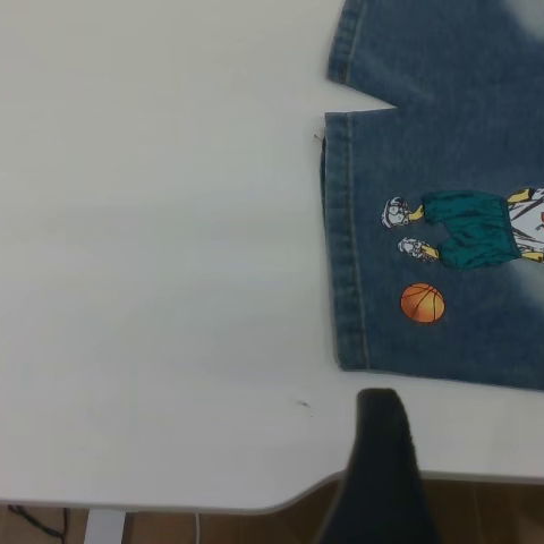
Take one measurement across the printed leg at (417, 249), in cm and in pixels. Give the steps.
Physical size ~ 2.7 cm
Endpoints: (401, 241), (437, 259)
Size in the image = sqrt((437 - 401)**2 + (259 - 241)**2) = 40 px
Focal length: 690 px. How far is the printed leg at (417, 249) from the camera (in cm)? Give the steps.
Depth = focal length * physical size / size in the image = 690 * 2.7 / 40 = 46.6 cm
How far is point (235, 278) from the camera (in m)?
0.479
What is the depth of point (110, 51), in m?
0.597
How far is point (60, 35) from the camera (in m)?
0.609
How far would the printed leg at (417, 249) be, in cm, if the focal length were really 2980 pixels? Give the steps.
Depth = focal length * physical size / size in the image = 2980 * 2.7 / 40 = 201.2 cm
